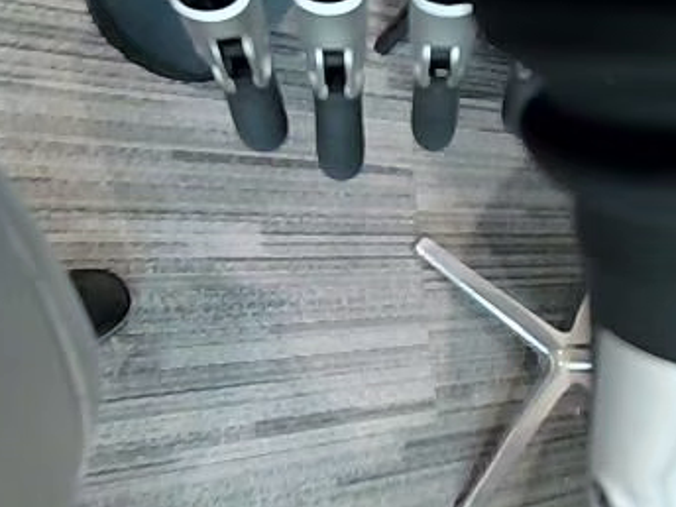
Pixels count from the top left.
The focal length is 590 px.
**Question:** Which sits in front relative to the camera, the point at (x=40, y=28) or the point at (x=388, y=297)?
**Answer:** point at (x=40, y=28)

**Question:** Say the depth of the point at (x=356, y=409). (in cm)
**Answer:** 61.8

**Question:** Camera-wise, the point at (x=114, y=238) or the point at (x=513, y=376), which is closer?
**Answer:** point at (x=114, y=238)

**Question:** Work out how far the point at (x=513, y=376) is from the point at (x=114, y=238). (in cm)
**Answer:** 46.3

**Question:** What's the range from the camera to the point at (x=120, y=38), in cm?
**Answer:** 56.4

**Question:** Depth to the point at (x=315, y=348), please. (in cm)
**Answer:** 61.1

